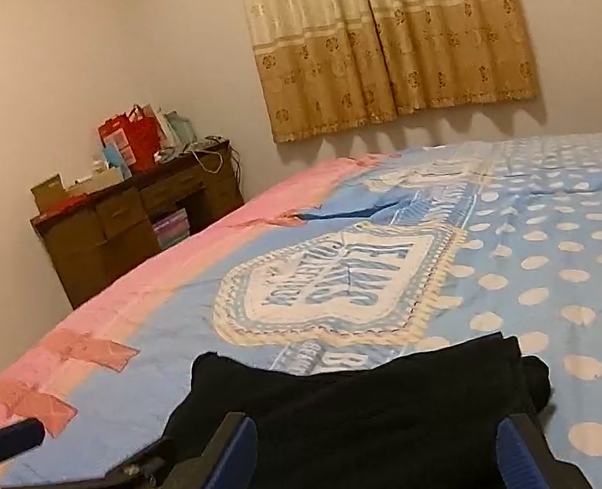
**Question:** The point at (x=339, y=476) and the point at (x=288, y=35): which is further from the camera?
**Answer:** The point at (x=288, y=35).

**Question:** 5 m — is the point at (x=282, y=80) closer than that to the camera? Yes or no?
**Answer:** Yes.

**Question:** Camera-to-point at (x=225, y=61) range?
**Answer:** Roughly 2.58 m.

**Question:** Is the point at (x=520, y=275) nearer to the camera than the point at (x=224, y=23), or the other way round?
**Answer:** The point at (x=520, y=275).

